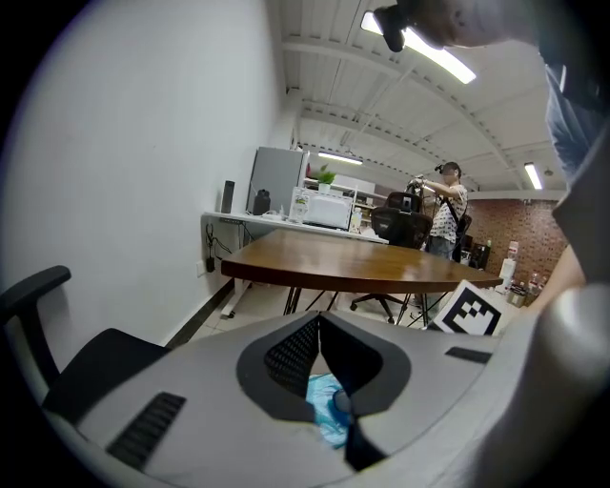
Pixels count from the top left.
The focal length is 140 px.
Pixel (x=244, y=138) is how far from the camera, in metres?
1.006
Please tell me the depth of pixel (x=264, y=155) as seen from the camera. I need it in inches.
52.5
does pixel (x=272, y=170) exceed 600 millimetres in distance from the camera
Yes.
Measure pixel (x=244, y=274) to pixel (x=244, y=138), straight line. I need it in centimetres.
130.5
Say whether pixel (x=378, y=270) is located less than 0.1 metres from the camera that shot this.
No.
